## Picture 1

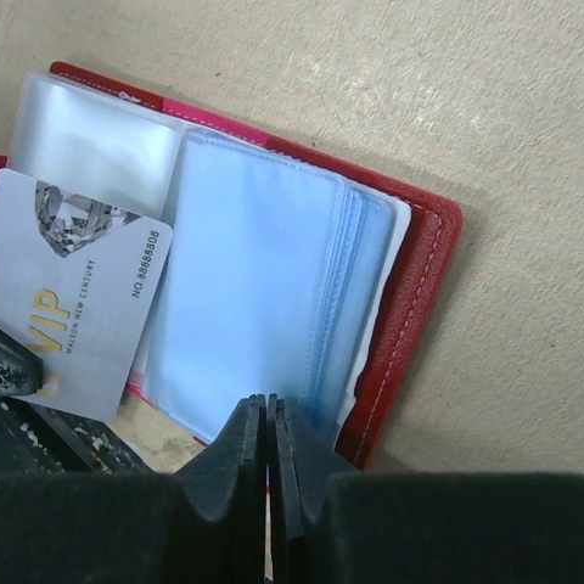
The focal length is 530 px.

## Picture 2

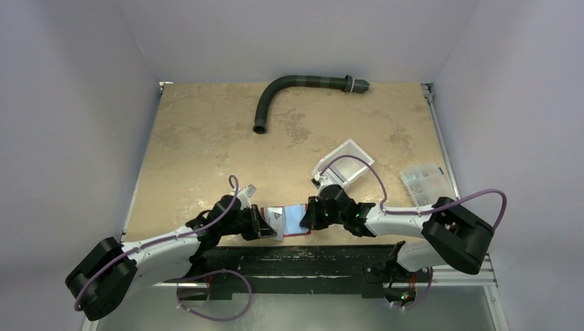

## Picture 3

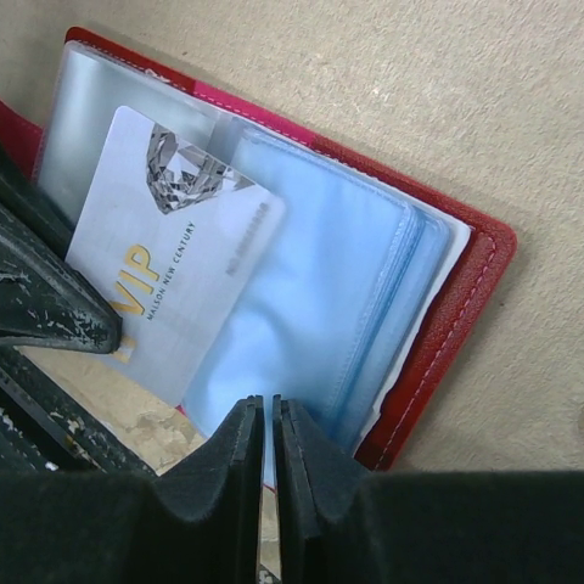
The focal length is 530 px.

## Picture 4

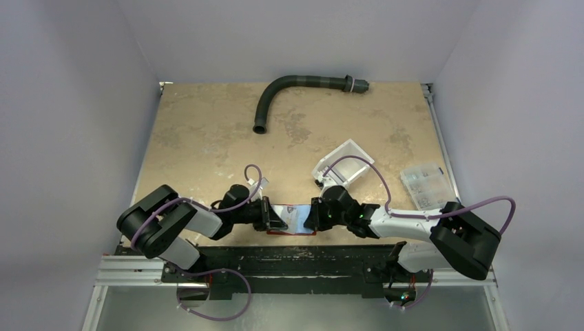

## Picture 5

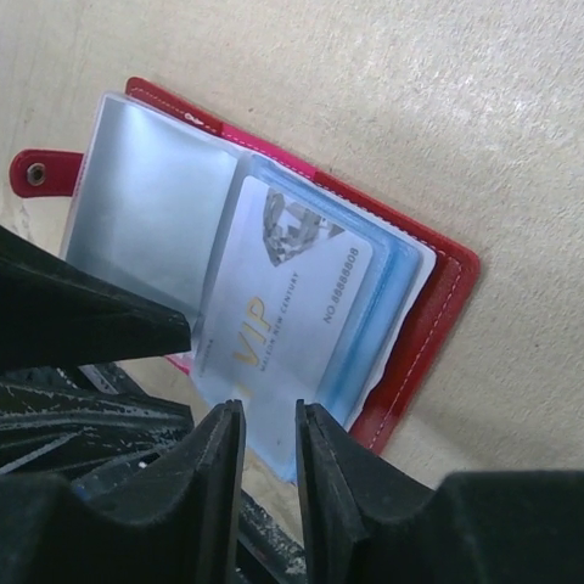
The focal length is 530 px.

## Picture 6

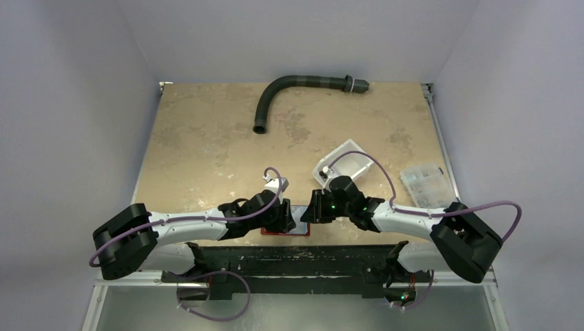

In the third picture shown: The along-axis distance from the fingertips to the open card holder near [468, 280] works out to 0.7 centimetres.
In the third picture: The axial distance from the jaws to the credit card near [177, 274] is 3.2 centimetres.
